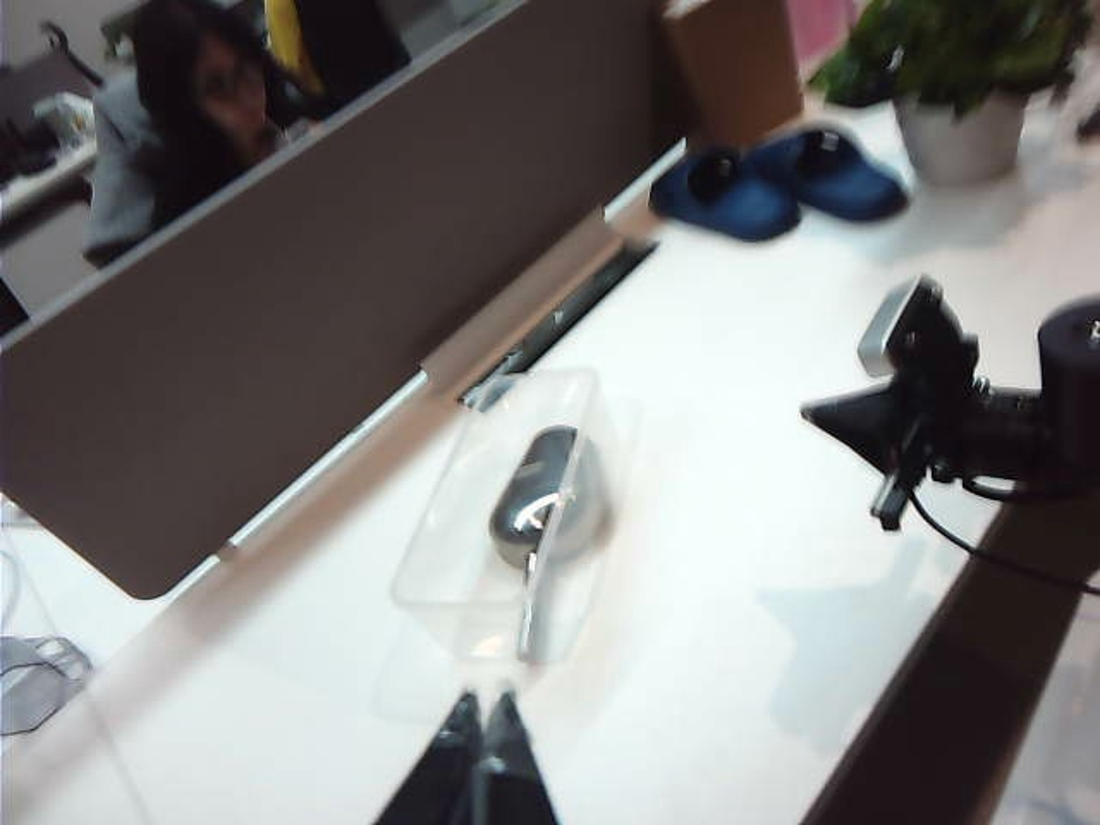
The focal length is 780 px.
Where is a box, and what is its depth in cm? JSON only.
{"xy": [437, 569], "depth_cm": 79.3}
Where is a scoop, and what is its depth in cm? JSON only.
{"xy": [547, 494], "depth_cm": 75.5}
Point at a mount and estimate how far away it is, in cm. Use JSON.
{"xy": [920, 387], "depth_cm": 50.7}
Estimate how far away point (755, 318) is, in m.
0.943
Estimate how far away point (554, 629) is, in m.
0.704
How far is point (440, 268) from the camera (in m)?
0.993
